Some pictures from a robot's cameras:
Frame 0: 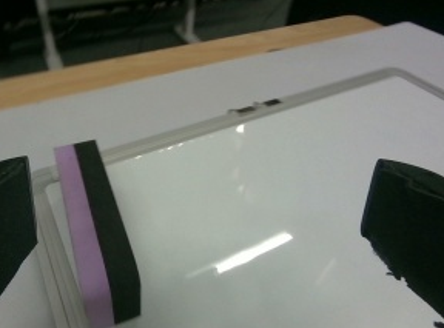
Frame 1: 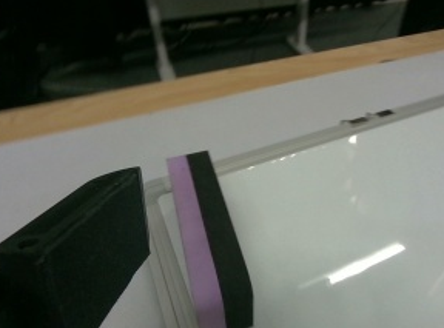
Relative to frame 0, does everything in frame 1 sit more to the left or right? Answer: right
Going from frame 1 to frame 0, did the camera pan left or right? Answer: right
